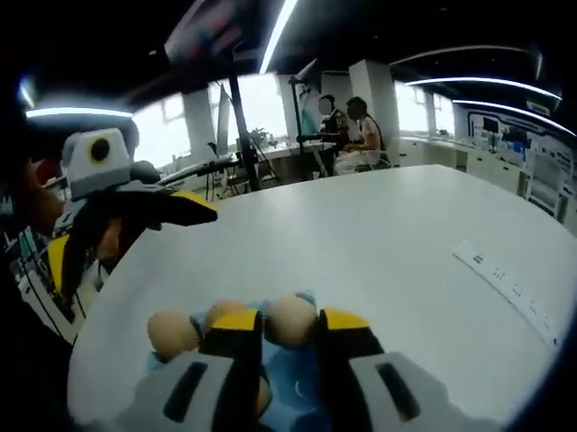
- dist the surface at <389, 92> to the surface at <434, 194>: 13.6 ft
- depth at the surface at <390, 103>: 10.0 ft
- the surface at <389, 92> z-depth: 9.6 ft
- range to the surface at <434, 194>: 1.2 ft
